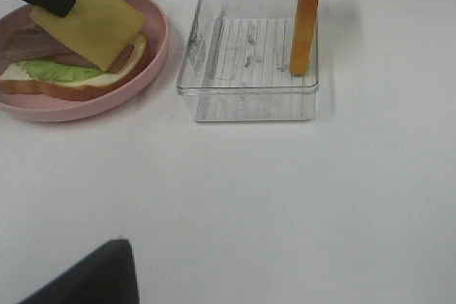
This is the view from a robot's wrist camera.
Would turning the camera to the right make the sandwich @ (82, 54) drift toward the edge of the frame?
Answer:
yes
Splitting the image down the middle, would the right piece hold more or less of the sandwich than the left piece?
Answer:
less
